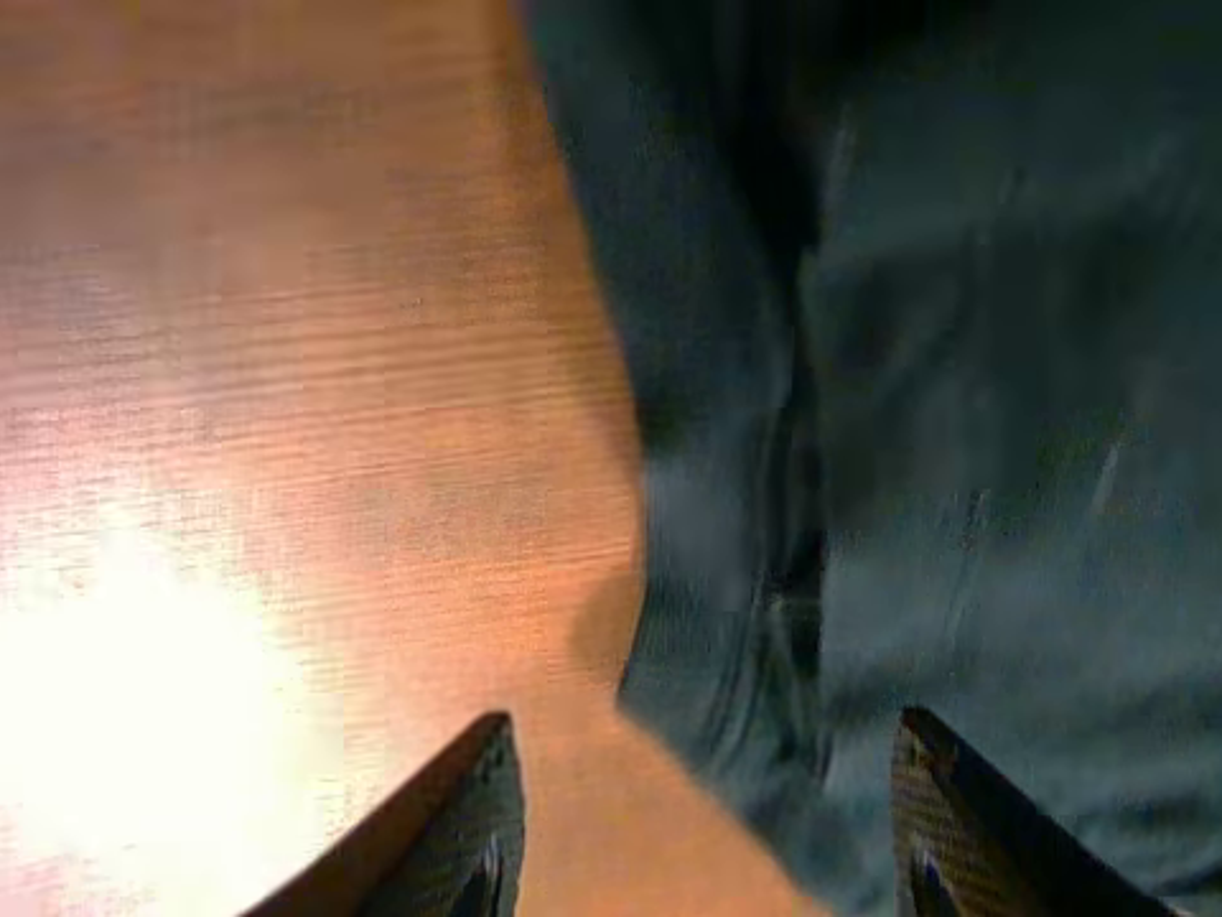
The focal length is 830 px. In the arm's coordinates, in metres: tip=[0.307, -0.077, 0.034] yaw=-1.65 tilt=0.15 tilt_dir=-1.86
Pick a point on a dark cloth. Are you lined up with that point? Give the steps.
Dark cloth: pixel (1057, 258)
Spot straight below the gripper: (666, 533)
Error right in the image: about 0.061 m
Error up in the image: about 0.044 m
Image right, in the arm's axes = (cos(yaw), sin(yaw)) = (cos(-1.65), sin(-1.65)) = (-0.079, -0.997)
Image up, in the arm's axes = (-sin(yaw), cos(yaw)) = (0.997, -0.079)
Move = error right * image right + error up * image up = 0.061 * (-0.079, -0.997) + 0.044 * (0.997, -0.079) = (0.039, -0.064) m
New position = tip + move = (0.307, -0.077) + (0.039, -0.064) = (0.346, -0.141) m
Distance to move = sqrt(0.039^2 + (-0.064)^2) = 0.075 m
Lined up (within 0.02 m)? 0.075 >= 0.02, so no
